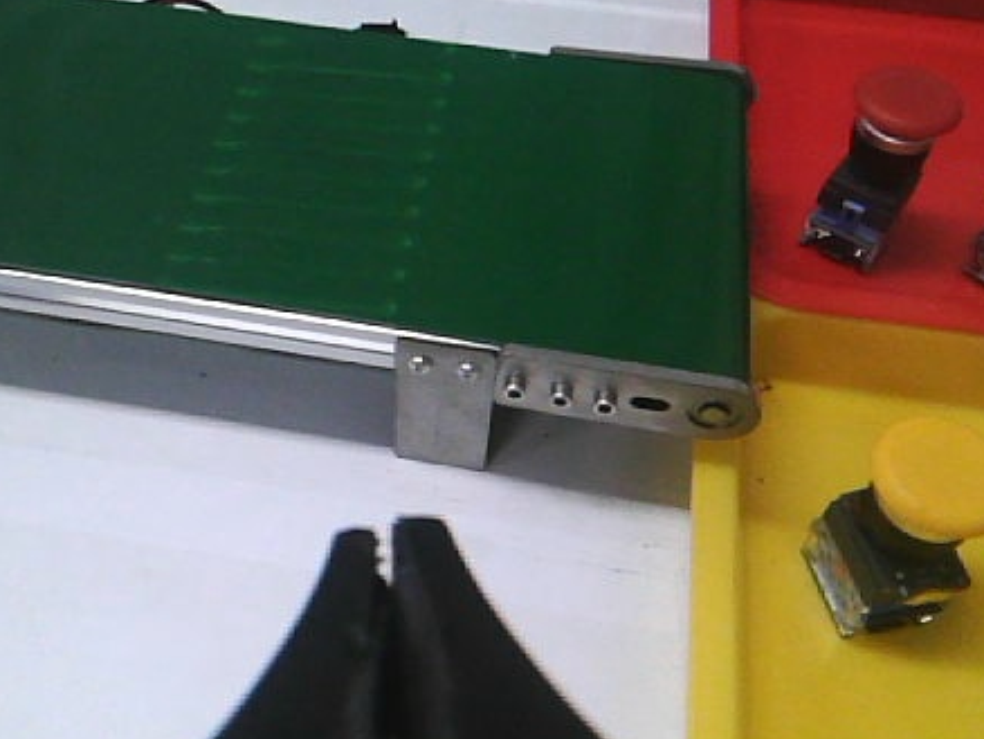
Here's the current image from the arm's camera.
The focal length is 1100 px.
To move the yellow button at (942, 481) toward the frame edge it is already nearest, should the wrist yaw left or right? Answer: Left
Trimming the image from the top edge downward, which of the yellow button at (942, 481) or the red button at (908, 104) stays visible longer? Answer: The yellow button
